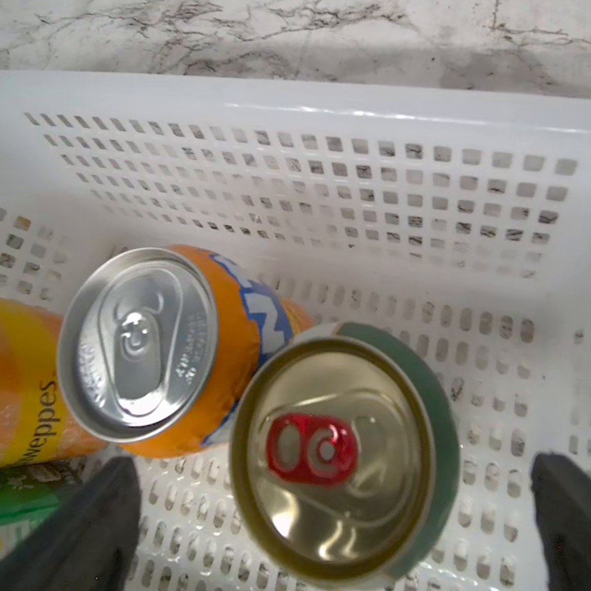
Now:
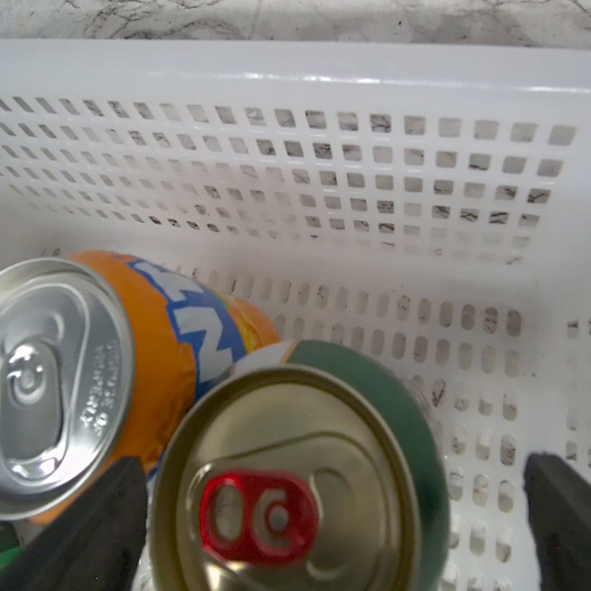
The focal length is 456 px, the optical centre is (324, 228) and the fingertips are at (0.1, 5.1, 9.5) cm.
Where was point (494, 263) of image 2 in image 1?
[510, 276]
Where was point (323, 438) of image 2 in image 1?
[363, 394]
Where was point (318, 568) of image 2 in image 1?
[356, 489]
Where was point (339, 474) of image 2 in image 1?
[375, 419]
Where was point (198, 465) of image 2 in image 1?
[265, 410]
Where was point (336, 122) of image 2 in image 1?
[376, 148]
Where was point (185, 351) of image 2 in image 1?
[252, 327]
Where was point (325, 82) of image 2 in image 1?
[370, 116]
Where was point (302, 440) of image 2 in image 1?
[346, 395]
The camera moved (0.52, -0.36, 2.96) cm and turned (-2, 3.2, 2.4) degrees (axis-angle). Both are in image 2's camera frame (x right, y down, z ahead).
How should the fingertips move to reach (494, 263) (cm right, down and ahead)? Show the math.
Same point in image 1: (510, 276)
Lens distortion: small
Without the rotation = (510, 276) rotated by (2, -3.2, -2.4) degrees = (482, 252)
Parallax in x = 482 - 494 = -12 px
Pixels from centre = 482 - 324 = 158 px
Depth = (focal length * move right - pixels from centre * move ahead) / parallax = (456 * 0.52 - 158 * 2.96) / (-12) = (237.12 - 467.68) / (-12) = -230.56 / (-12) = 19.2 cm
Right of the camera = (x - centre x) * depth / focal length = (494 - 324) * 19.2 / 456 = 7.2 cm
Down from the camera = (y - centre y) * depth / focal length = (263 - 228) * 19.2 / 456 = 1.5 cm
Offset = (right, down, depth) - fingertips = (7.2, 1.5, 19.2) - (0.1, 5.1, 9.5) = (7.1, -3.6, 9.7) cm
Would the fingertips close on that exact spot? no
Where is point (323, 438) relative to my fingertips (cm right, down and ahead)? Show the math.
Same point in image 1: (363, 394)
Lens distortion: small
Without the rotation = (363, 394) rotated by (2, -3.2, -2.4) degrees = (344, 374)
Parallax in y = 374 - 438 = -64 px
Pixels from centre = 374 - 228 = 146 px
Depth = (focal length * move down - pixels from centre * move ahead) / parallax = (456 * (-0.36) - 146 * 2.96) / (-64) = (-164.16 - 432.16) / (-64) = -596.32 / (-64) = 9.3 cm
Right of the camera: about 0.0 cm
Down from the camera: about 4.0 cm
Offset = (right, down, depth) - fingertips = (0.0, 4.0, 9.3) - (0.1, 5.1, 9.5) = (-0.1, -1.1, -0.2) cm
Would the fingertips close on that exact spot? maybe
